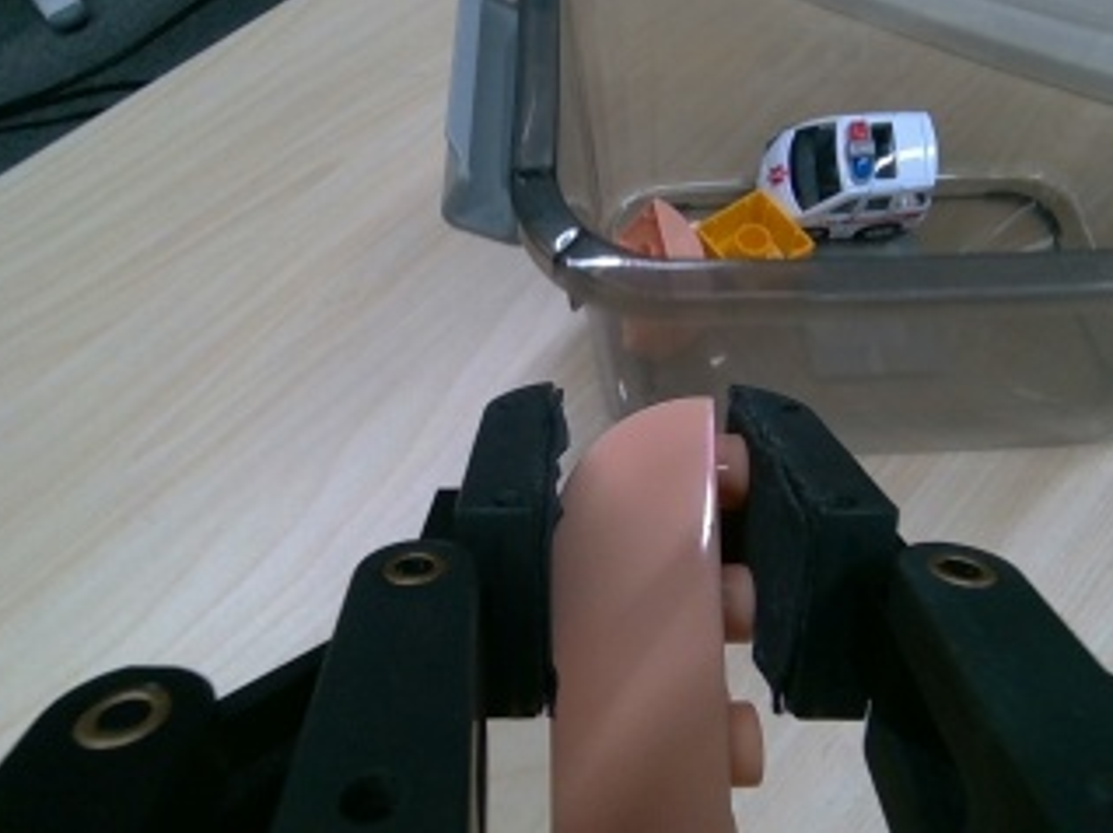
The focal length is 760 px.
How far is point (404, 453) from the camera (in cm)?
28.1
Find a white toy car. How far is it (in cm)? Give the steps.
Pixel: (848, 173)
Opposite edges: (757, 175), (936, 175)
Span in pixels = 936 - 757 = 179 px
Actual span ~ 6.3 cm
Depth = focal length * actual span / span in pixels = 760 * 6.3 / 179 = 26.7 cm
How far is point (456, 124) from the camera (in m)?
0.176
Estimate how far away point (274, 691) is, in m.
0.065
